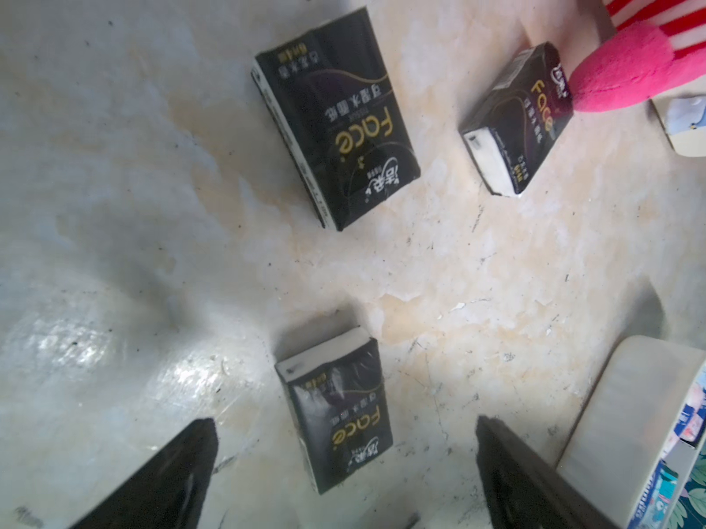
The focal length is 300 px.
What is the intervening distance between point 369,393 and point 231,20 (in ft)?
0.504

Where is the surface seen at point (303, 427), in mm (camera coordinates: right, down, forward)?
(-22, 67, 130)

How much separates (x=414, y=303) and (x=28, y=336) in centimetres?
16.4

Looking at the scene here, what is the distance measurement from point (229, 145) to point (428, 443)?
21.3cm

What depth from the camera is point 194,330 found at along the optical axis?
0.121 m

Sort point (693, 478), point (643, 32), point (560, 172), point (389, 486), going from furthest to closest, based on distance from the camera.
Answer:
point (693, 478)
point (560, 172)
point (389, 486)
point (643, 32)

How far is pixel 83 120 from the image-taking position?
9.4 centimetres

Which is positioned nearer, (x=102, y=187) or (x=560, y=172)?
(x=102, y=187)

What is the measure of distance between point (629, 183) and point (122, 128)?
0.376 meters

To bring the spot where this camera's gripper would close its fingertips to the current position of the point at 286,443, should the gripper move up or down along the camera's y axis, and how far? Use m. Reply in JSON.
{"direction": "down", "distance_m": 0.036}

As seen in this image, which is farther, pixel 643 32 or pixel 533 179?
pixel 533 179

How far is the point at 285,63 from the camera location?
98 mm

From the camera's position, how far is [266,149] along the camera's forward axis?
0.121m

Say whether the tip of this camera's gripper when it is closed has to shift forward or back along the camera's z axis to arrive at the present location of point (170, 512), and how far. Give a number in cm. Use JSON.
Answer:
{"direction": "back", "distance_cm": 1.8}

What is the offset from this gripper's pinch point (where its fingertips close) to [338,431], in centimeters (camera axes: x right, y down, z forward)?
(-0.7, 2.1, 4.1)

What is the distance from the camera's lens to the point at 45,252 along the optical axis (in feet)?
0.314

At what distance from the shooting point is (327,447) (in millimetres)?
135

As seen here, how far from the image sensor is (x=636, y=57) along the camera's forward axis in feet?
0.477

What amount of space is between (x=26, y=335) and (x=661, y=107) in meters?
0.434

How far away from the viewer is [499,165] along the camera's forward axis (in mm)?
161

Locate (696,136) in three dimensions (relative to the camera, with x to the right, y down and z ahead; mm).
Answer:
(314, -109, 272)

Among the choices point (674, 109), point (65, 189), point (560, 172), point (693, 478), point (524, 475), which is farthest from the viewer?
point (693, 478)

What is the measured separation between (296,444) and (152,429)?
0.225ft

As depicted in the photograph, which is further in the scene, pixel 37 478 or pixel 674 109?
pixel 674 109

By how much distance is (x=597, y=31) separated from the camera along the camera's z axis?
0.207m

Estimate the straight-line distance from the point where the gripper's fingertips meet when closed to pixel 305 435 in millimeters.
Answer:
46

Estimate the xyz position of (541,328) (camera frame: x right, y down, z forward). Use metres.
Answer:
(0.159, 0.051, 0.250)
